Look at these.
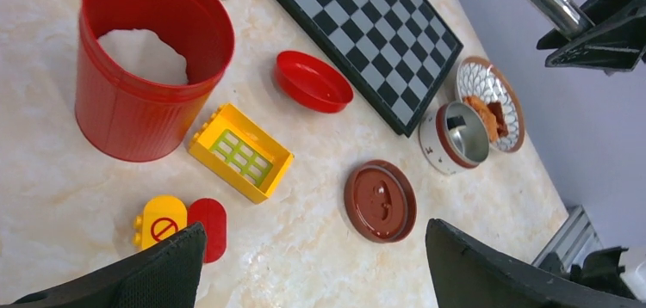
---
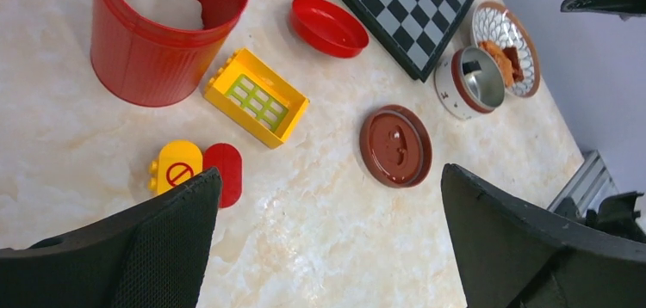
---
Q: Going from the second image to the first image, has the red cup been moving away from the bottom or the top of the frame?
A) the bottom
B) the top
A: B)
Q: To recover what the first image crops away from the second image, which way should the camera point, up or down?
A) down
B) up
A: A)
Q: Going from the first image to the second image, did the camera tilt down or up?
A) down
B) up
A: A)
